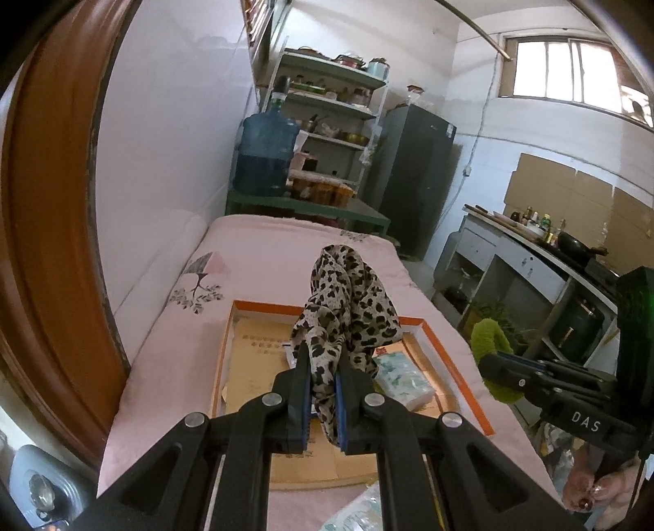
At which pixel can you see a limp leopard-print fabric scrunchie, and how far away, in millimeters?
(348,302), 143 millimeters

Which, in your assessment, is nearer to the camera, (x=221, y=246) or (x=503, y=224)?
(x=221, y=246)

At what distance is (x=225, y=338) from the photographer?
0.25 m

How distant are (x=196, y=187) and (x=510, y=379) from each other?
0.59m

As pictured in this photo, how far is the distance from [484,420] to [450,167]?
256.5 cm

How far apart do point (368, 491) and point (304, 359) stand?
129mm

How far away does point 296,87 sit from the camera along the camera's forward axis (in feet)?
5.31

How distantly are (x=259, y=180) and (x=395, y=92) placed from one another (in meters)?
2.02

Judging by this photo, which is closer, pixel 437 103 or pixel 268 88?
pixel 268 88

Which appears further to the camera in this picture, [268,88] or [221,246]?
[268,88]

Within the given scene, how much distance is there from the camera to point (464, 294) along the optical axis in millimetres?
1511

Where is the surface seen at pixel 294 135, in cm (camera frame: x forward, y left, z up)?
(98.3, 13.5, 67.8)

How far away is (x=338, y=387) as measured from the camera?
0.09 m

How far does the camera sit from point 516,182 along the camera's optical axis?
140.6 centimetres

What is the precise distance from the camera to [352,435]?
0.07 m

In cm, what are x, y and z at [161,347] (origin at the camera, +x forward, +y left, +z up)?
(24.9, 19.6, -7.5)

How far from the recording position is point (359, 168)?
6.936 ft

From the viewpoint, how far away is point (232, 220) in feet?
2.14
